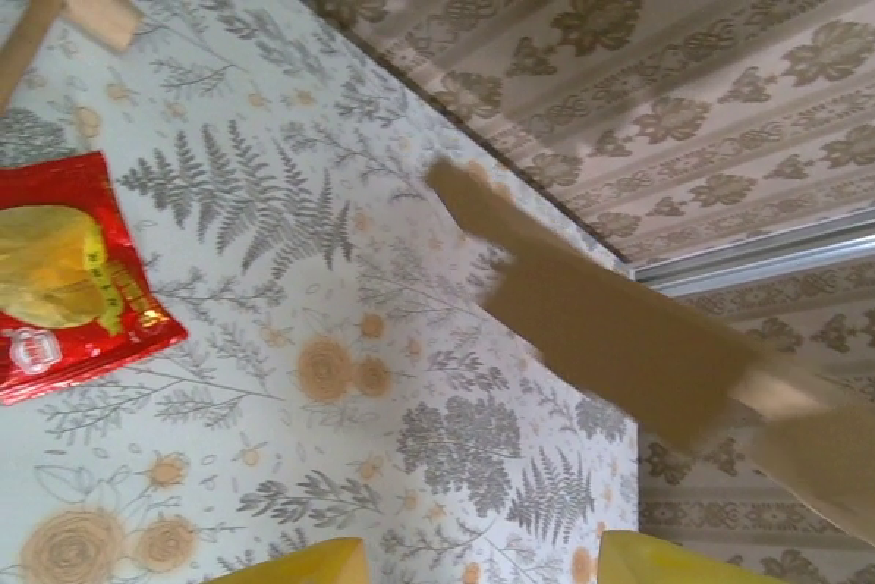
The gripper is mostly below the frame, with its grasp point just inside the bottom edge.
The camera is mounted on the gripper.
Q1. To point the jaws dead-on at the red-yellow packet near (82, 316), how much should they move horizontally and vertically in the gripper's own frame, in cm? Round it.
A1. left: 19cm, then down: 3cm

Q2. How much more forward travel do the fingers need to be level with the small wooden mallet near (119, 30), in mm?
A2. about 276mm

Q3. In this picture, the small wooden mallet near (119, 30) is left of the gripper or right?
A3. left

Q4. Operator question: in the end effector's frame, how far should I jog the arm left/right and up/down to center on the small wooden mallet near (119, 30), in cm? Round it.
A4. left: 19cm, then up: 10cm

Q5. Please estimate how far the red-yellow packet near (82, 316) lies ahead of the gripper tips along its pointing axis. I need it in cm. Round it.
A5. about 18cm

